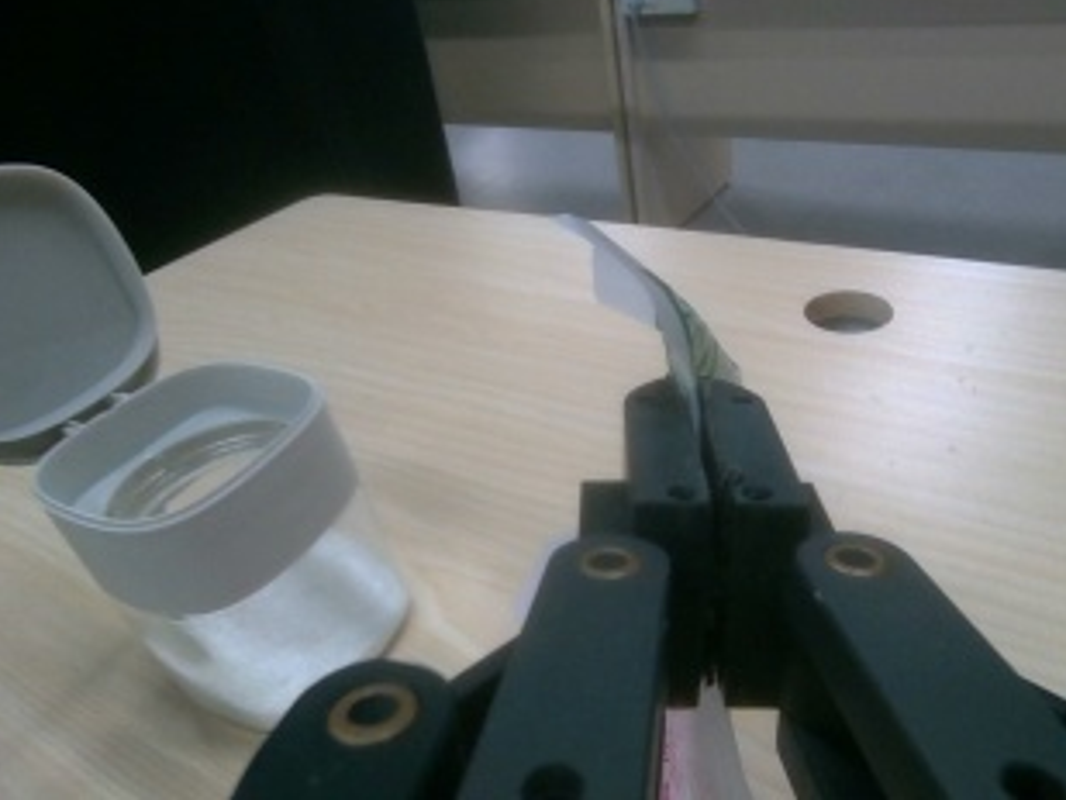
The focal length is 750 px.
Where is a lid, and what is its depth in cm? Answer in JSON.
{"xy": [22, 318], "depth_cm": 23.1}
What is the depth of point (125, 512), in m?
0.237
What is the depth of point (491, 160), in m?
2.719
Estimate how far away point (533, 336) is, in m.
0.455
